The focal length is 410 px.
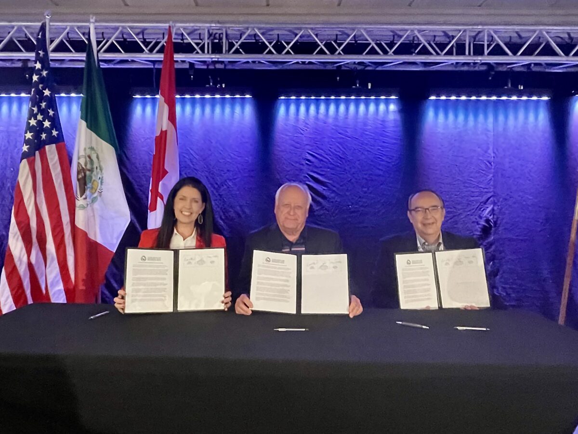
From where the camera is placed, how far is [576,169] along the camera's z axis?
3.85 metres

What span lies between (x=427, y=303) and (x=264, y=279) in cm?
75

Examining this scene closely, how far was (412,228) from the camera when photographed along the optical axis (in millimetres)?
3658

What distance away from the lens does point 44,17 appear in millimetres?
3141

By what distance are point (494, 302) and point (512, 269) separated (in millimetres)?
1154

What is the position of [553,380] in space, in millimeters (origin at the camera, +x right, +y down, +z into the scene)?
(781, 484, 1226)

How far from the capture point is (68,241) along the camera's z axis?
2.85 metres

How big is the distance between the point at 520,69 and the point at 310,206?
7.43ft

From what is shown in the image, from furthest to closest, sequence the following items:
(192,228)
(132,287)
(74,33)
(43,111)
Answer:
(74,33), (43,111), (192,228), (132,287)

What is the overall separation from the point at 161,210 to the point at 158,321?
64.0 inches

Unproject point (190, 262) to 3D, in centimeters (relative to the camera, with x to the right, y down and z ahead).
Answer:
(-41, 19, 174)

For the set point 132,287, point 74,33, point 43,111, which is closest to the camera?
point 132,287

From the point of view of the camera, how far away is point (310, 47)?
3.69m

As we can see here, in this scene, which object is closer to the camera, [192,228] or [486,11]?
[192,228]

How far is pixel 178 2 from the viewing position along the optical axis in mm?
3166

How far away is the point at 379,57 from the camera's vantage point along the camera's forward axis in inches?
129

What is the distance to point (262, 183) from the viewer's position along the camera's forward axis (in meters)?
3.82

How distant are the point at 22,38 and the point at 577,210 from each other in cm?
483

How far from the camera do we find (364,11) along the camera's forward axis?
3197mm

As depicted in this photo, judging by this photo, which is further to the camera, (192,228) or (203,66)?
(203,66)

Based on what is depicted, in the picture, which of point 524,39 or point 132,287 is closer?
point 132,287

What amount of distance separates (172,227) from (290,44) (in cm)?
188

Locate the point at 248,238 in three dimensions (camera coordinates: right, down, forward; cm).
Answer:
(-25, 14, 262)
